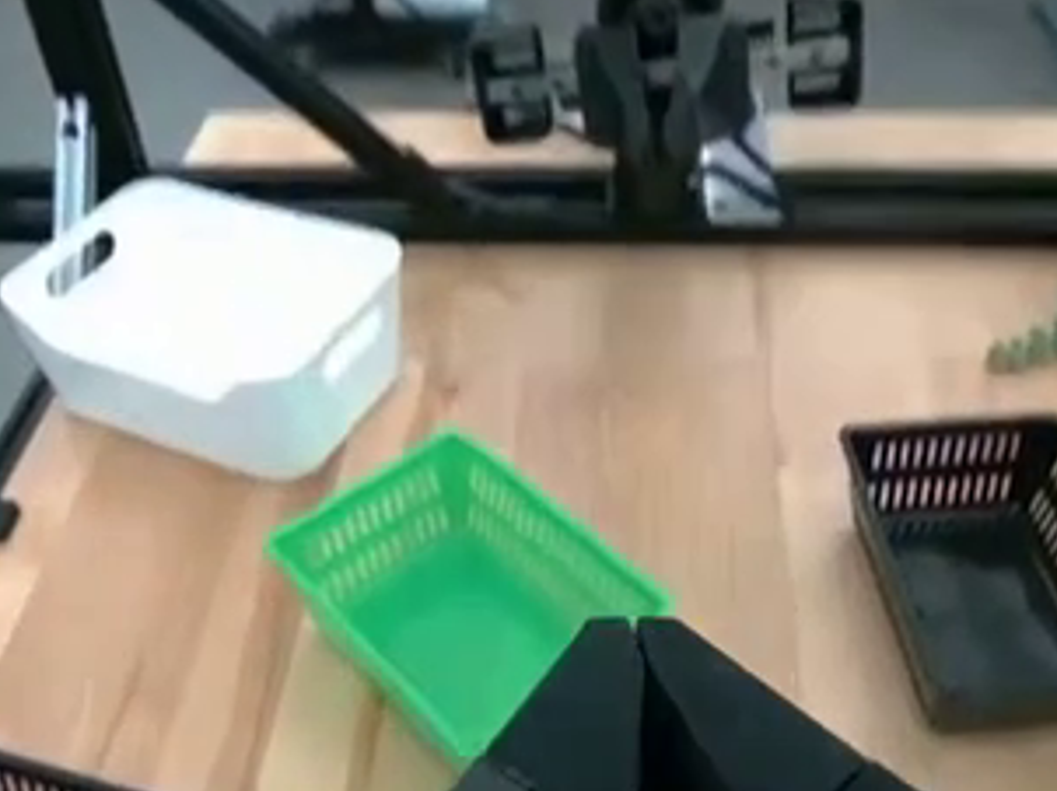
Q1. Pulling the black basket @ column 1048, row 638 toward the side edge of the photo it's farthest from: right or left?
A1. left

Q2. Is more or less of the white basket @ column 201, row 306 found on the photo's left half than on its right half?
A2. more

Q3. To slide the black basket @ column 1048, row 638 toward the centre of the photo, which side of it should you push on, left or right?
A3. right

